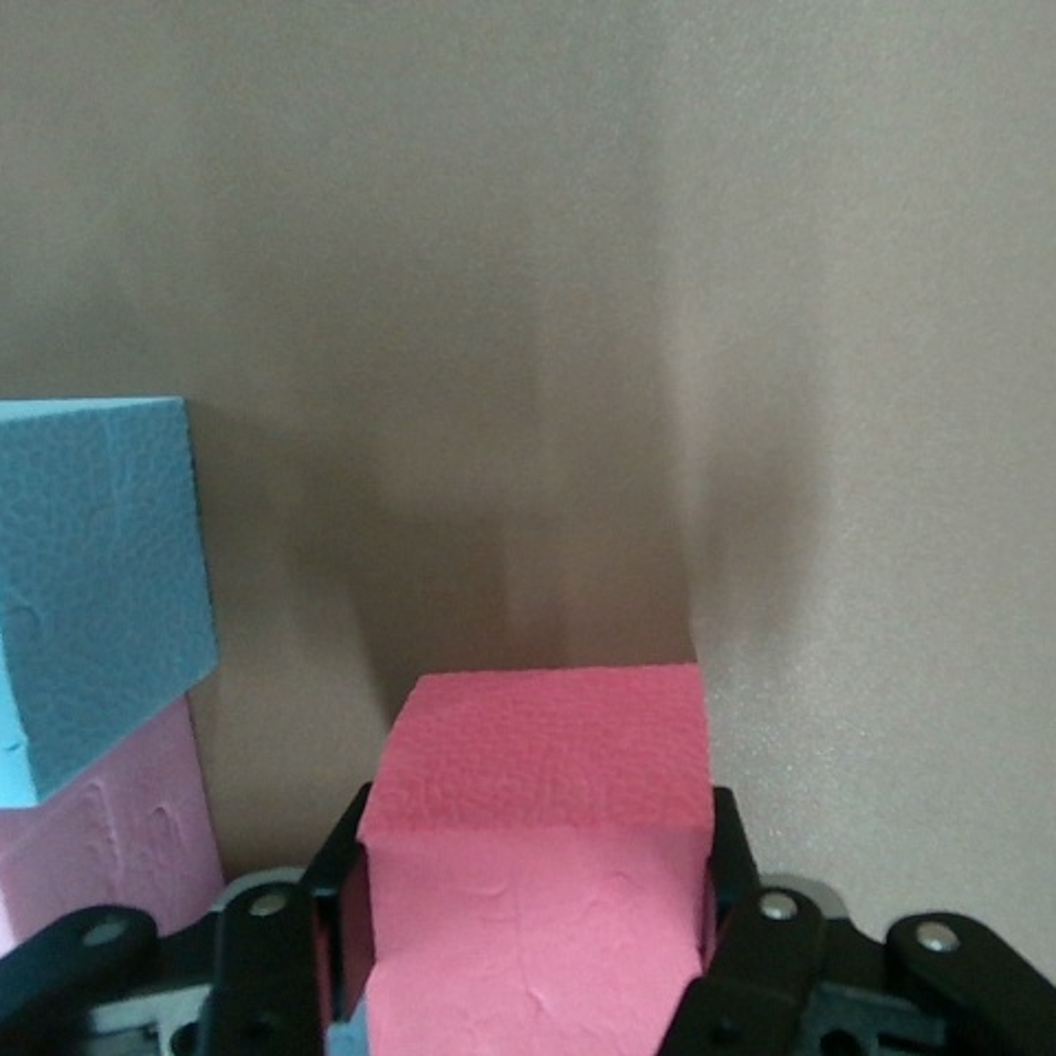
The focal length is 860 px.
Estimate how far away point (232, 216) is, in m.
0.17
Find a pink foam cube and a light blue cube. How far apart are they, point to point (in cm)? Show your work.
Pink foam cube: at (540, 819), depth ≈ 12.8 cm
Light blue cube: at (47, 562), depth ≈ 13.5 cm
Offset in the image plane ≈ 8.8 cm
Depth offset = 13.5 - 12.8 = 0.7 cm
Straight-line distance = √(offset in the image plane² + depth offset²) = √(8.8² + 0.7²) = 8.8 cm
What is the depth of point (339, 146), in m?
0.16
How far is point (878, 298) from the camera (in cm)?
16.3
